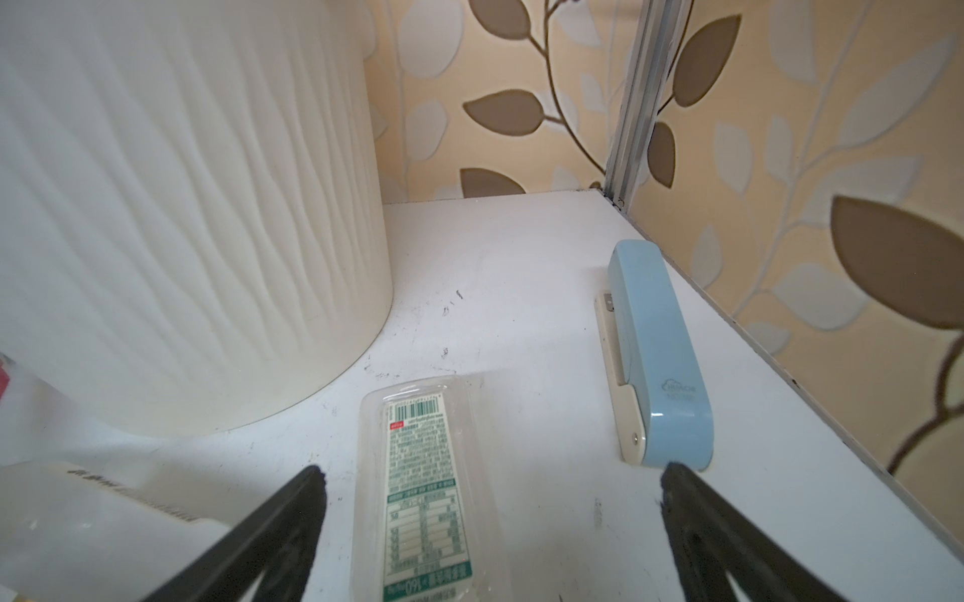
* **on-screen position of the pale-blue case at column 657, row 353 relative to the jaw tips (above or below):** Above
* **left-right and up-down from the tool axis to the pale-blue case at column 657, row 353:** Right by 3.8 inches, down by 1.2 inches
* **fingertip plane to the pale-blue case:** 3.8 inches
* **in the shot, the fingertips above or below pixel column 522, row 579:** Above
